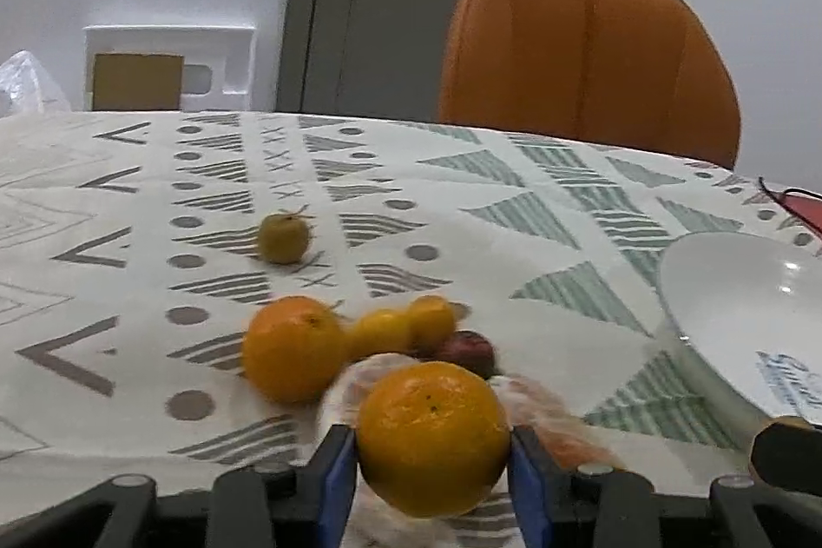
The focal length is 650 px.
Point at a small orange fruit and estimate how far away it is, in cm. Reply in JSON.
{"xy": [430, 426], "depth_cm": 13.6}
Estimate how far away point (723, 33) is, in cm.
125.1
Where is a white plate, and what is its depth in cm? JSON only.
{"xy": [778, 332], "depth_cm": 34.6}
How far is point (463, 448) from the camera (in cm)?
13.6
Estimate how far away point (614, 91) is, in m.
0.838
